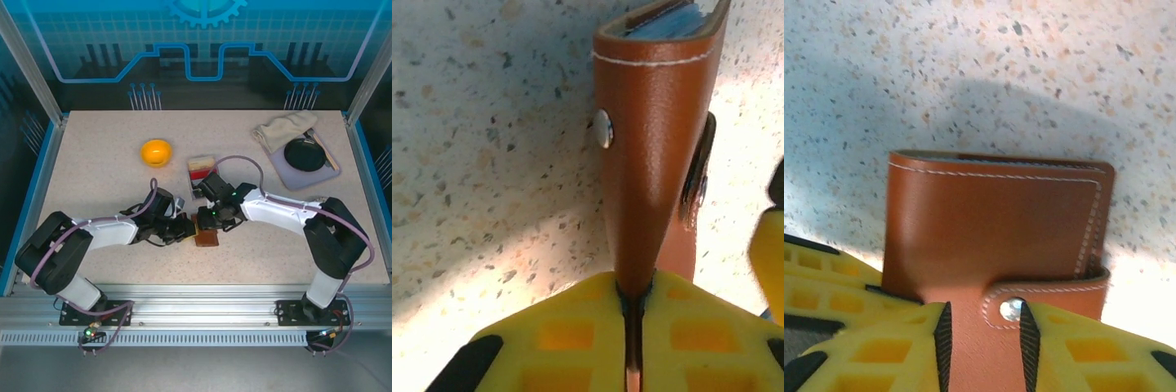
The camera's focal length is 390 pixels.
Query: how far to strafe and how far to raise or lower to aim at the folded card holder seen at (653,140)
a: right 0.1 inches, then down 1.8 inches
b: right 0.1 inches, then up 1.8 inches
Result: b
